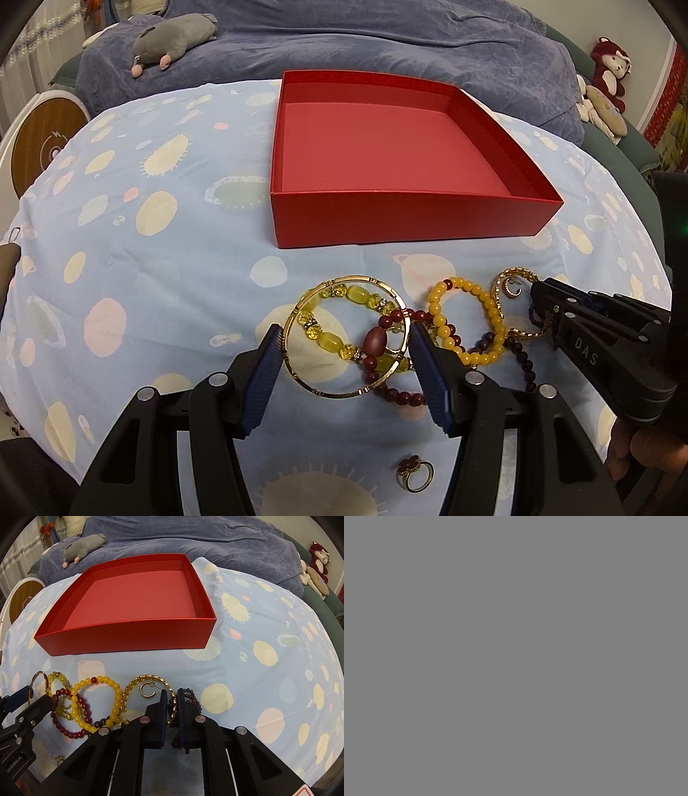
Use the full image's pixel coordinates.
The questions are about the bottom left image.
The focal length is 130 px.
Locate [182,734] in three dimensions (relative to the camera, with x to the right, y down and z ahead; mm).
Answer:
(6, 43, 70)

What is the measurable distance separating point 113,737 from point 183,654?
11.5 cm

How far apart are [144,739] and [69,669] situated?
152 mm

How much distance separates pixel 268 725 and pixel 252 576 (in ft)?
1.411

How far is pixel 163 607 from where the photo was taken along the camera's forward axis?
19.9 cm

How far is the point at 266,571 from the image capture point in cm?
57.5

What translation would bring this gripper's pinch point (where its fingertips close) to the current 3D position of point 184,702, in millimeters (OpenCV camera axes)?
(8, -4, -30)

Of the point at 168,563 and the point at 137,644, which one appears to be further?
the point at 168,563

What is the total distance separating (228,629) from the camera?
0.172 m

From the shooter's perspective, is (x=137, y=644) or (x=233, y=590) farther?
(x=233, y=590)

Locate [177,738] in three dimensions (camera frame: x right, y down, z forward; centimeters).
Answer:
(0.5, 7.2, 11.0)

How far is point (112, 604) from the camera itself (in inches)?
8.11

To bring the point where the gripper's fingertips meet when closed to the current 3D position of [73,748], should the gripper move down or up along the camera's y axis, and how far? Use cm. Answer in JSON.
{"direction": "down", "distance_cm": 6.3}

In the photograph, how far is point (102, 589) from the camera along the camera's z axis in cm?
23.8

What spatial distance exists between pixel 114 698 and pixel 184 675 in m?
0.080

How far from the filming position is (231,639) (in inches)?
6.52

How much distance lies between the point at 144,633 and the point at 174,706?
7.6 cm

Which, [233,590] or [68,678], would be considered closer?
[68,678]

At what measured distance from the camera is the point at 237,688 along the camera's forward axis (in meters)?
0.137

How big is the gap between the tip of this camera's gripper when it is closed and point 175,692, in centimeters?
0.7

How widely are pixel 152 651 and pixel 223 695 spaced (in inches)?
3.71

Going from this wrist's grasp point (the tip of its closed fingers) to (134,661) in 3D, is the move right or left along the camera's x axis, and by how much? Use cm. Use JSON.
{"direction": "left", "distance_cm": 4.5}

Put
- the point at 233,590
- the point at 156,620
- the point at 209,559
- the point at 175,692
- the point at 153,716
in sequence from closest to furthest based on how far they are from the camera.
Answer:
the point at 153,716 < the point at 156,620 < the point at 175,692 < the point at 233,590 < the point at 209,559

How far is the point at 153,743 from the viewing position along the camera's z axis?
6.4 cm

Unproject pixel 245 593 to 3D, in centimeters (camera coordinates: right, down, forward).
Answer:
(16.7, -15.3, 24.4)

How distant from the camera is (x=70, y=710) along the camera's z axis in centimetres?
11.7

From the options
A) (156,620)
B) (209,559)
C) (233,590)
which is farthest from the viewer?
(209,559)
